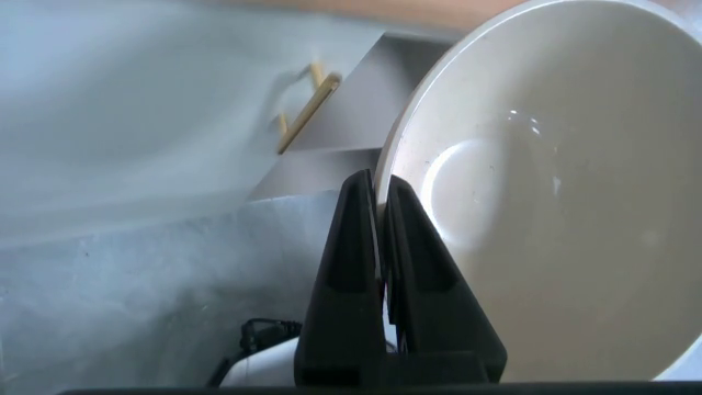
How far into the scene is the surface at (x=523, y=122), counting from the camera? 156 mm
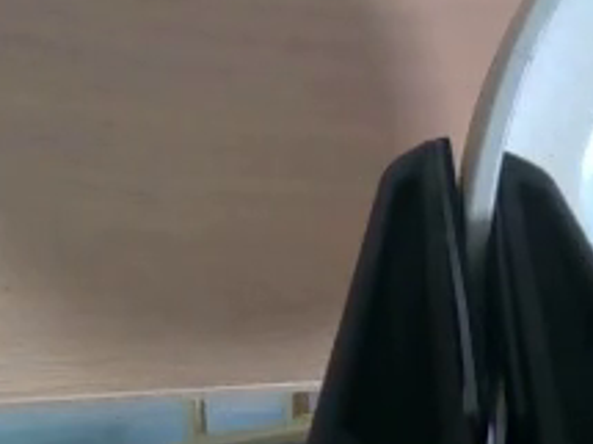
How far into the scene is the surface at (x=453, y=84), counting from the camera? 242 mm
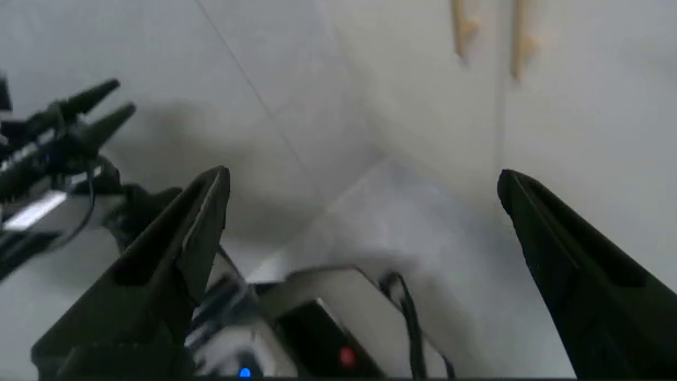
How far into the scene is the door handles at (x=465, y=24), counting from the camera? 411 mm
